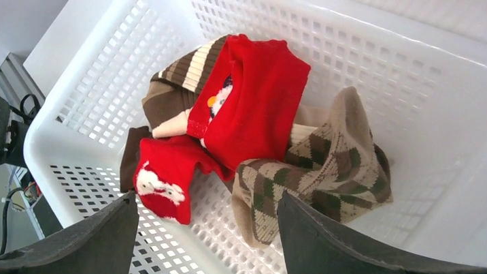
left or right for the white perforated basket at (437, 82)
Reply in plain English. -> From the hand's current position, the white perforated basket at (437, 82) is to the right.
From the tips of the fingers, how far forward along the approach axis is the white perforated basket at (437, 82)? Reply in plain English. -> The along-axis distance from the fingertips to the white perforated basket at (437, 82) works out to 0.067 m.
